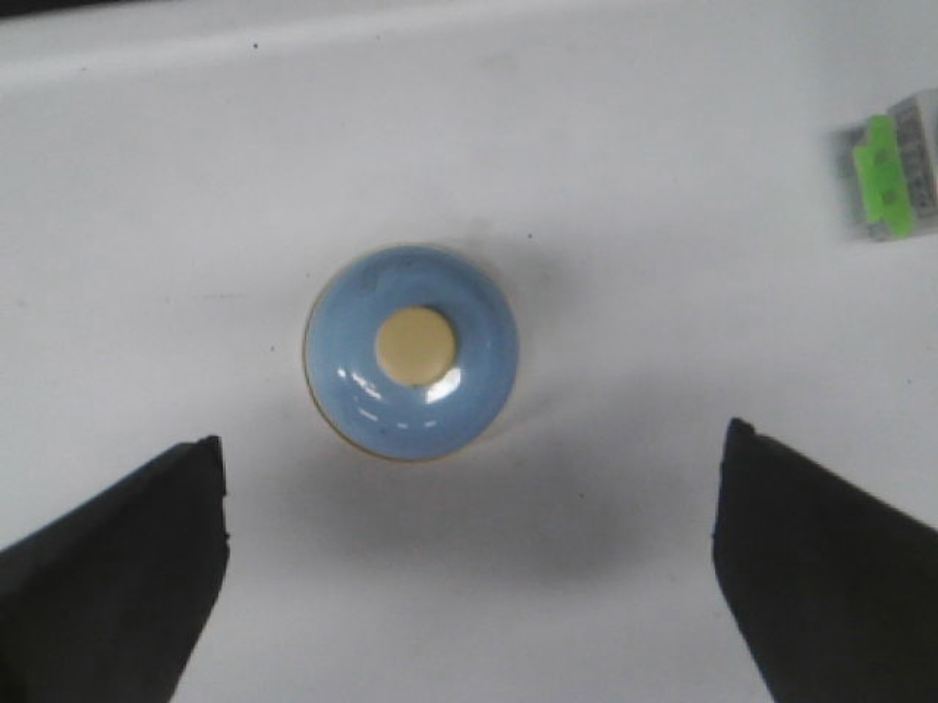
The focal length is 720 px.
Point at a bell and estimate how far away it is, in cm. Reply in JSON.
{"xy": [412, 352], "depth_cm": 18.6}
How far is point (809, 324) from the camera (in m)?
0.238
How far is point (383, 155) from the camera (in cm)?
23.0
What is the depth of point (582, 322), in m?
0.232
